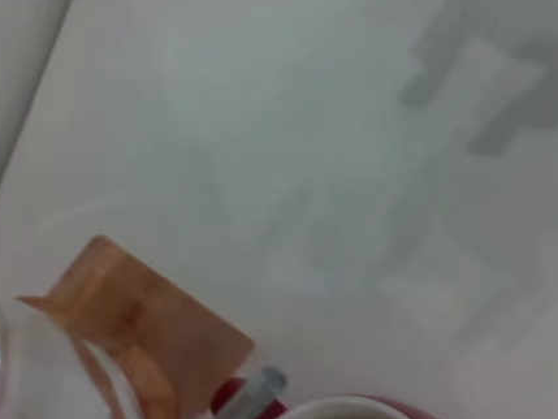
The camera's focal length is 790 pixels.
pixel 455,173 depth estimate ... 37.9 centimeters
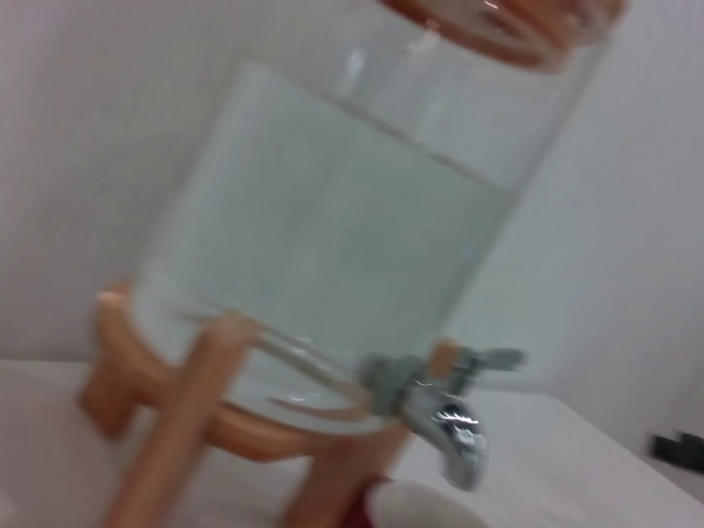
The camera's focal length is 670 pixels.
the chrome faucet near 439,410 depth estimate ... 27.9 centimeters
